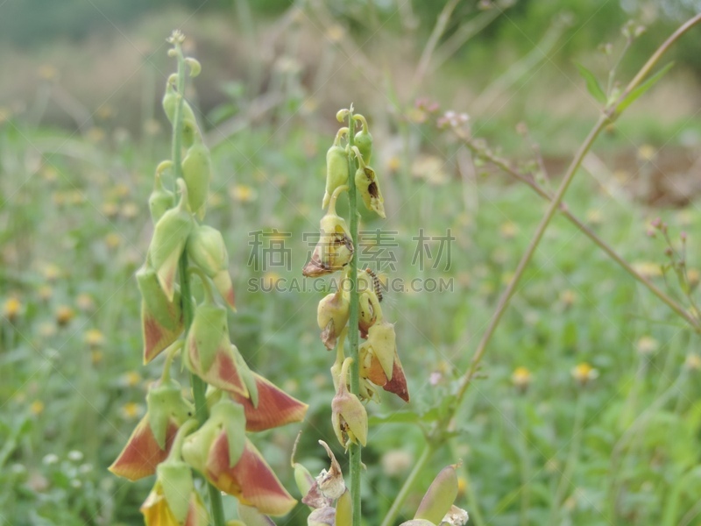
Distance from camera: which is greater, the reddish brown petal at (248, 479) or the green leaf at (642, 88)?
the green leaf
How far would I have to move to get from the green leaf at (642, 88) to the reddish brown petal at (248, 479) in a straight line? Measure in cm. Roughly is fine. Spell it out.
seventeen centimetres
